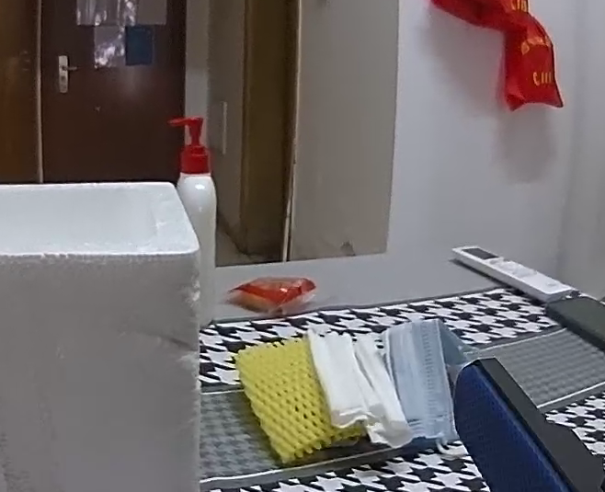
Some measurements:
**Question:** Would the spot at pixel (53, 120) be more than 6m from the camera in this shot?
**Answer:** No.

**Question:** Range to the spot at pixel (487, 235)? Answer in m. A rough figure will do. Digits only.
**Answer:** 1.8

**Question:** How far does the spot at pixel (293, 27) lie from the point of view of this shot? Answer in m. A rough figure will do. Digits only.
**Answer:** 2.3

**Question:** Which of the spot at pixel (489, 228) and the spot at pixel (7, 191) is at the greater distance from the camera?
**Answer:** spot at pixel (489, 228)

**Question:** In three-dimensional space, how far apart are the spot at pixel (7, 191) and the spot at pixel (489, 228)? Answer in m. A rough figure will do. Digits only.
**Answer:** 1.6

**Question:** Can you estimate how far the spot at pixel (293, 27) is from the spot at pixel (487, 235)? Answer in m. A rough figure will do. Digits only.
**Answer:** 1.2

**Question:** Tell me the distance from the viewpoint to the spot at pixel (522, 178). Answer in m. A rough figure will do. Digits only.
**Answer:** 1.8

